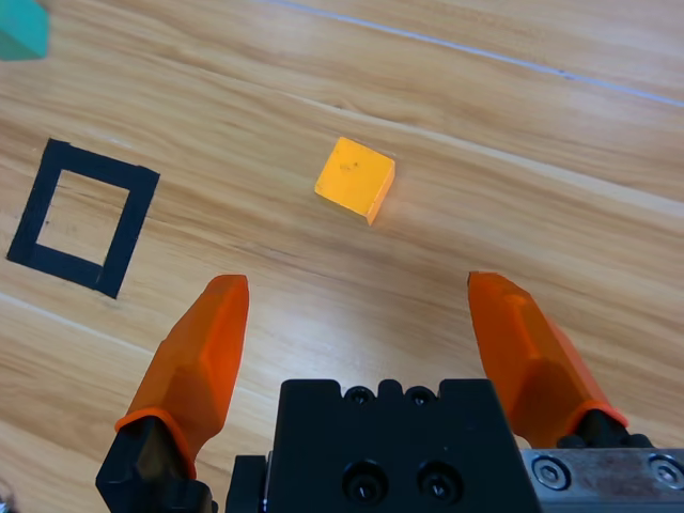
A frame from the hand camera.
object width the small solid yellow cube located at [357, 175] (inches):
1.6
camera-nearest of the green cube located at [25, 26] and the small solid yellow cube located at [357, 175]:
small solid yellow cube
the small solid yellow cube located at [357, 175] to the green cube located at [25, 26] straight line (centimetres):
29.0
